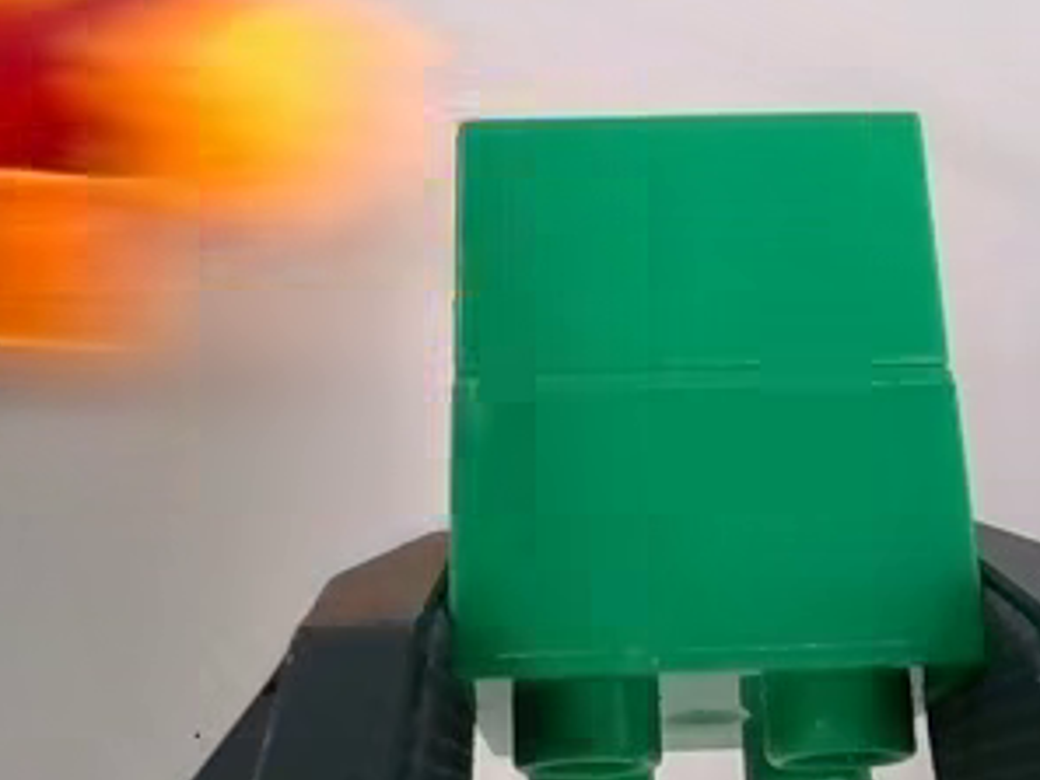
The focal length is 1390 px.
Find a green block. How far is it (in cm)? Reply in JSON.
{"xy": [712, 442], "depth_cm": 8.7}
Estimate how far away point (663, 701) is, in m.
0.09
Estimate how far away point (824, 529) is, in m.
0.09
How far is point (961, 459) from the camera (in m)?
0.09
